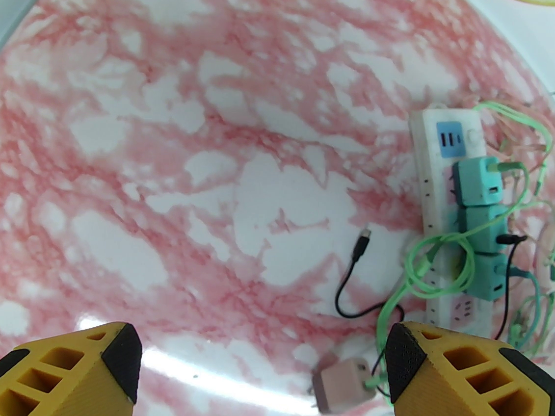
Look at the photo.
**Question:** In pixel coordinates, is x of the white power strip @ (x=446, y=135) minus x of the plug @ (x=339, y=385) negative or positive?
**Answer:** positive

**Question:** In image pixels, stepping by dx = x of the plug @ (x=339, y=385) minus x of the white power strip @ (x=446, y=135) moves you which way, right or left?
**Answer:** left

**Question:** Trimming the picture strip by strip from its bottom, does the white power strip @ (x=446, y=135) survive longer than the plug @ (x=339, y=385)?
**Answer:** yes

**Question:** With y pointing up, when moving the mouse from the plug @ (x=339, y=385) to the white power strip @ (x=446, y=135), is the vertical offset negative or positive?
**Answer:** positive

